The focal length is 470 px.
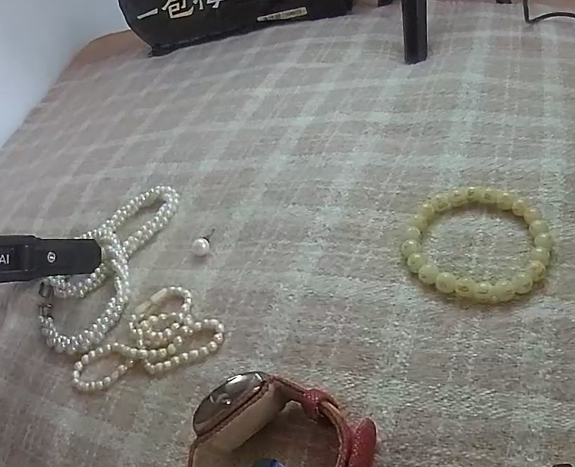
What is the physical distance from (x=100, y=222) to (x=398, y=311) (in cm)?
20.2

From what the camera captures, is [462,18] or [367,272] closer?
[367,272]

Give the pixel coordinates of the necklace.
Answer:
[120, 267]

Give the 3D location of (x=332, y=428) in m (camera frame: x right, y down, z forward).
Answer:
(0.013, 0.063, 0.144)

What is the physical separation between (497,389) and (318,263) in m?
0.09

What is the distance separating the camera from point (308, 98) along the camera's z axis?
0.983 ft

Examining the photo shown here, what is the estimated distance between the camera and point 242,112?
0.31 m

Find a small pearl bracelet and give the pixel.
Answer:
(166, 336)

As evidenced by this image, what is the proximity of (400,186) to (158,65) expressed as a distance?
13.70 inches

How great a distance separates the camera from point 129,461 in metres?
0.16

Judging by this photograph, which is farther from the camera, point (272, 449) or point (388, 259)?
point (388, 259)

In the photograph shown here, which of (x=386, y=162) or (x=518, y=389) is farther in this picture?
(x=386, y=162)

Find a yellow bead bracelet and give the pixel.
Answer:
(475, 253)

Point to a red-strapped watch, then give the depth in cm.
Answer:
[249, 413], 14.1 cm

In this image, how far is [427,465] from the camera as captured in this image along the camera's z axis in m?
0.12

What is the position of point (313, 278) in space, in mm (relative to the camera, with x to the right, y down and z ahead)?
(11, 18, 190)

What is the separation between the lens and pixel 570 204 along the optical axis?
0.17 metres

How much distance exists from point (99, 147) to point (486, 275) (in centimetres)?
31.9

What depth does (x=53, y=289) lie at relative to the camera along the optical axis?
0.26 meters

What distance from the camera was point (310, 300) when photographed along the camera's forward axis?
183mm

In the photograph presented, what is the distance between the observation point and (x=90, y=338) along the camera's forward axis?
0.700 feet
